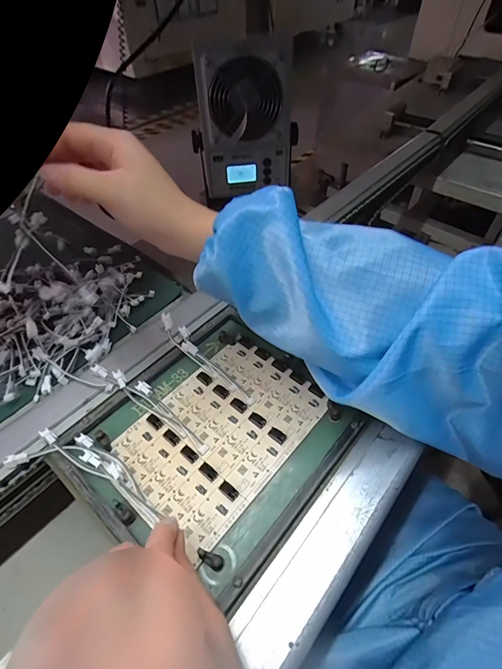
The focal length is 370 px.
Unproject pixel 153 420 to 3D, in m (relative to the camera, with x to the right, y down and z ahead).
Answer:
(-0.092, 0.081, 0.347)

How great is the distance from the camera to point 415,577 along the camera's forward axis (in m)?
0.42

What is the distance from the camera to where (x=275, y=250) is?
257mm

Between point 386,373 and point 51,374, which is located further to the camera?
point 51,374

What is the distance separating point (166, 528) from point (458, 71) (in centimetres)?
109.9

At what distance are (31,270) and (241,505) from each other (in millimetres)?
382

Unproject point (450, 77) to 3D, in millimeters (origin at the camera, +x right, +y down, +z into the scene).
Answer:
(473, -611, 871)

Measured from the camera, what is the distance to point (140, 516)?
29.3 centimetres

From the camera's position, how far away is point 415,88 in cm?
92.4

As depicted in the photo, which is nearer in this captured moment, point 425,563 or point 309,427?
point 309,427

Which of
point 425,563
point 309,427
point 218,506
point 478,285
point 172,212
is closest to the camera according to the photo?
point 478,285

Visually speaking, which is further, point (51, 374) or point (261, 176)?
point (261, 176)

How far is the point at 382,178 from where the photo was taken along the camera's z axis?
591 mm

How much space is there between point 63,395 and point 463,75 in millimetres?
1069

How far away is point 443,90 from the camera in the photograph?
89.8 centimetres

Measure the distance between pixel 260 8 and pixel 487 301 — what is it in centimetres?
62.5

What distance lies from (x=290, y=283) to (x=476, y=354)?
137 mm

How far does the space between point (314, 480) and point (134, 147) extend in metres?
0.29

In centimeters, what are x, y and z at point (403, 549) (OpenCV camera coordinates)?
(18.8, 26.3, 45.0)

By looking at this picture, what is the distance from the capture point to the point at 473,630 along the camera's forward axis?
8.66 inches

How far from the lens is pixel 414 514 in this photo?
48.9 centimetres

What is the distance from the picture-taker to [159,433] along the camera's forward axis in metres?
0.34

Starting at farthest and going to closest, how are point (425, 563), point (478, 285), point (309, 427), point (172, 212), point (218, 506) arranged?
1. point (425, 563)
2. point (309, 427)
3. point (218, 506)
4. point (172, 212)
5. point (478, 285)
